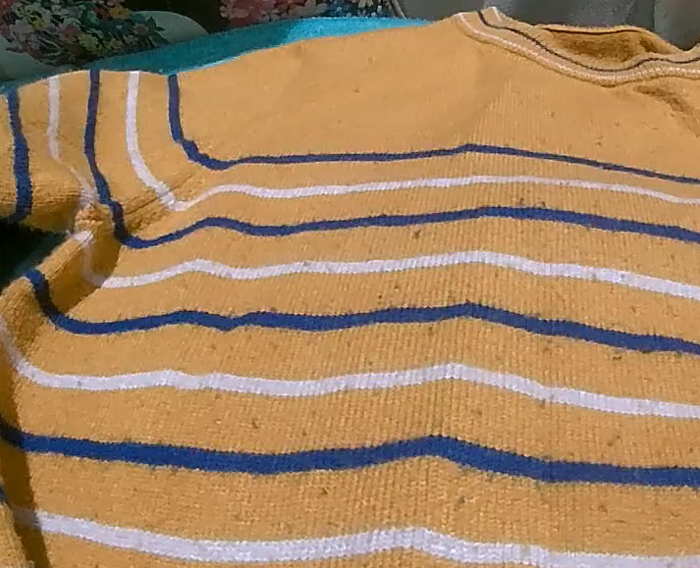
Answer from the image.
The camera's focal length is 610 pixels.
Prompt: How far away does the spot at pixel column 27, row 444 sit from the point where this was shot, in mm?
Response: 143 mm

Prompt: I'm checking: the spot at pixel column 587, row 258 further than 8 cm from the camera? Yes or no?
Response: yes

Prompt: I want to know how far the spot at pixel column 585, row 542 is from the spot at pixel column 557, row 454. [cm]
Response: 2.0 cm

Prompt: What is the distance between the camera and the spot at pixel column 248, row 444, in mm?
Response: 131 mm

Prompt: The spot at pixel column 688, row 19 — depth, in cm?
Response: 28.8 cm

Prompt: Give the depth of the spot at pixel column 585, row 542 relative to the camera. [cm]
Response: 10.2 cm

